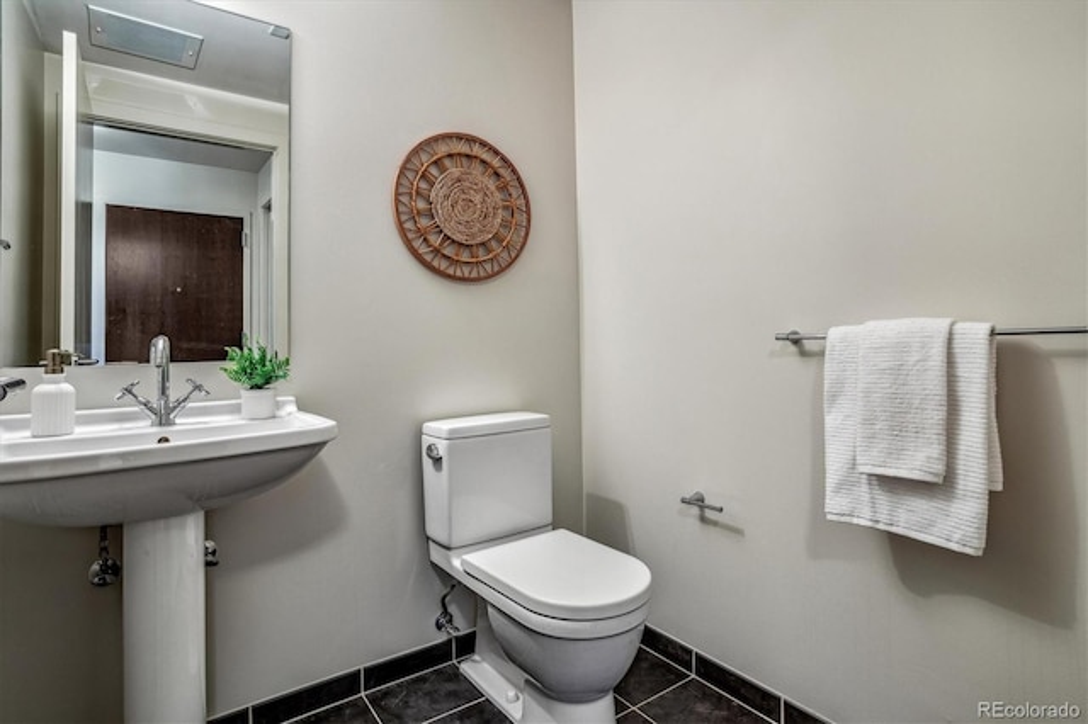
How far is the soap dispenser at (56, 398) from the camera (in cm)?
120.7
